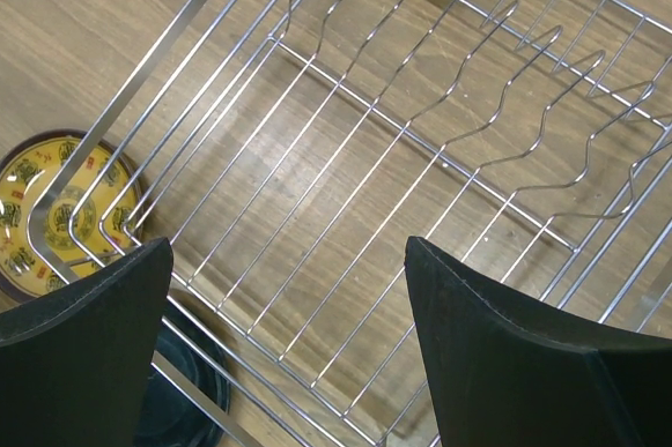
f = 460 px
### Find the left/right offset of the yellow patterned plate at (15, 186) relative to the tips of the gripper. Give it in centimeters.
Maybe 24.8 cm to the left.

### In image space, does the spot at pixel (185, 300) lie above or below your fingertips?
The spot at pixel (185, 300) appears below the fingertips in the frame.

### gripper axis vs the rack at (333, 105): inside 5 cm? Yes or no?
no

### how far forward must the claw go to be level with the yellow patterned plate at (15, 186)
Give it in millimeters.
Around 178 mm forward.

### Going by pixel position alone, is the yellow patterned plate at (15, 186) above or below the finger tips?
In the photo, the yellow patterned plate at (15, 186) is above the finger tips.

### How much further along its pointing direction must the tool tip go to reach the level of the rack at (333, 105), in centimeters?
I'd say 21.3 cm.

